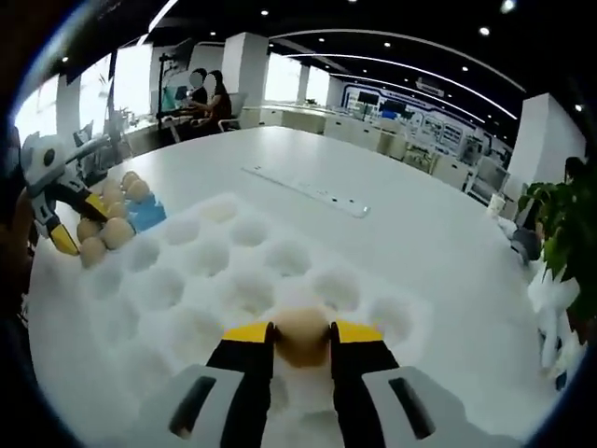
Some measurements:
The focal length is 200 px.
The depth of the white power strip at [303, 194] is 34.5 cm.
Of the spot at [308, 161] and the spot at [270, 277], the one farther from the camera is the spot at [308, 161].
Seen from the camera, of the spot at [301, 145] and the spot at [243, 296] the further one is the spot at [301, 145].
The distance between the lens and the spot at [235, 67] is 276.8 cm.
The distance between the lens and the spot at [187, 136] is 168.1 cm.
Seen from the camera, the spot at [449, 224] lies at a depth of 34.3 cm.
